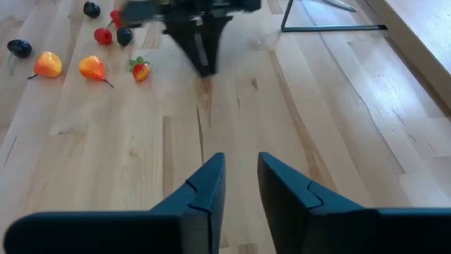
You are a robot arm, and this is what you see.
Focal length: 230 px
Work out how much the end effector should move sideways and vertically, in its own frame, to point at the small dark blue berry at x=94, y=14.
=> The alignment correction needed for the small dark blue berry at x=94, y=14 in the gripper's own frame is 225 millimeters to the left and 95 millimeters up.
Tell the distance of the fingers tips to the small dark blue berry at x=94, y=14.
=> The Euclidean distance from the gripper fingertips to the small dark blue berry at x=94, y=14 is 405 millimeters.
